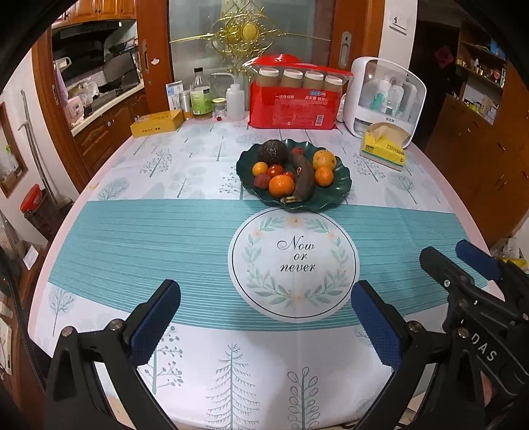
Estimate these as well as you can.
Operator: To switch this shot from landscape to portrait, suppose you rotate it a quarter turn to the left, counterclockwise. Would the avocado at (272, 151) then sit below or above the yellow tissue pack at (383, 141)? Format: JSON
Robot: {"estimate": "below"}
Operator: Putting the yellow tissue pack and the avocado in a lunchbox without changing their sideways order in the image, on which side does the avocado end up: right or left? Format: JSON
Robot: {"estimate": "left"}
